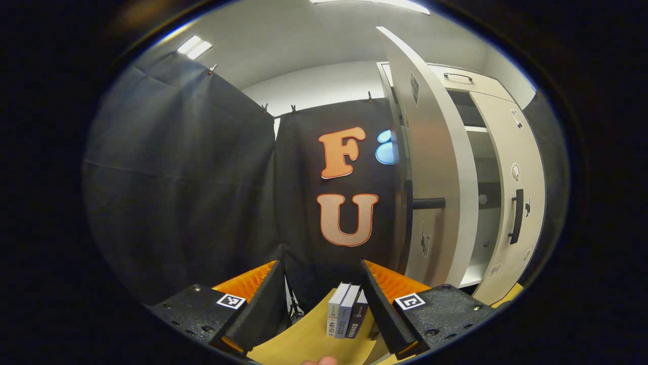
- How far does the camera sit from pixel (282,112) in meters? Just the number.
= 1.13
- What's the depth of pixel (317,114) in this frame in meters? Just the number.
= 0.98
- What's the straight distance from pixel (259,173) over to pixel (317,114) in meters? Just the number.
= 0.57
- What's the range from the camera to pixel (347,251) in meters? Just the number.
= 0.82
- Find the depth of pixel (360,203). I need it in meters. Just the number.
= 0.84
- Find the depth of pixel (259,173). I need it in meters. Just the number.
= 0.82
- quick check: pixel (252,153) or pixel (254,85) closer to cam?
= pixel (252,153)
